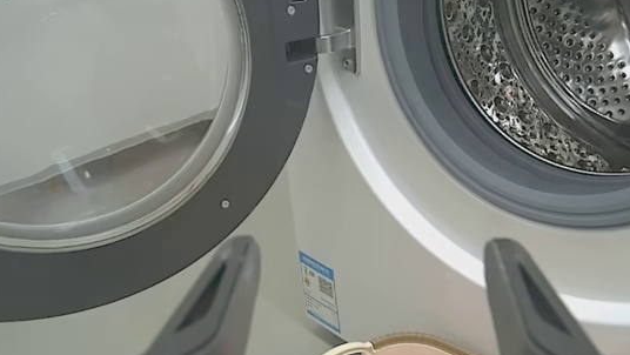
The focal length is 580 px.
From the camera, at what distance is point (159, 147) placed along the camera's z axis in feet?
1.548

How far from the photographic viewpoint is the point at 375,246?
0.608 meters

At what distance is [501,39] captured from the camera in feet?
2.668

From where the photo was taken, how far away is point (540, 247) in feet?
1.561

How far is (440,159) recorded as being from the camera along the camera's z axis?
52.5 cm

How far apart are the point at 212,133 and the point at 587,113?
1.810 feet

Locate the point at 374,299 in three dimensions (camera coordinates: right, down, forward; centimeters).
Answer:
(6.7, 13.9, 64.5)

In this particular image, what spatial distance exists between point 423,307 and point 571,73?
0.418 metres

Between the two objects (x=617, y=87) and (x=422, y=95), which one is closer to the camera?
(x=422, y=95)

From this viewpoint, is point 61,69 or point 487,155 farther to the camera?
point 487,155

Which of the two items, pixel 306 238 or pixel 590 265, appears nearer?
pixel 590 265

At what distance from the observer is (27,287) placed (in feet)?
1.500

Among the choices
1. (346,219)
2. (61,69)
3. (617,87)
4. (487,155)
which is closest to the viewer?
(61,69)

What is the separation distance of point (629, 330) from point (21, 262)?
474 millimetres

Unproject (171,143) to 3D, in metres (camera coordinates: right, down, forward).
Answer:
(-0.116, -0.026, 0.477)

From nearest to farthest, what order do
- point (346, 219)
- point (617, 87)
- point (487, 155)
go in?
point (487, 155)
point (346, 219)
point (617, 87)

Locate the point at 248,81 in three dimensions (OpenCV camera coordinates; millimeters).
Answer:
(-56, -80, 503)

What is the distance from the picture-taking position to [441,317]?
57.2 cm

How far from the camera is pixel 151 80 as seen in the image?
0.456 m

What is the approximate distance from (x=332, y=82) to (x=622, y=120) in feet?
1.428

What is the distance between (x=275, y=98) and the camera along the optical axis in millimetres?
533

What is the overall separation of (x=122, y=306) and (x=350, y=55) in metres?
0.567

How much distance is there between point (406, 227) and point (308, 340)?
1.046 ft
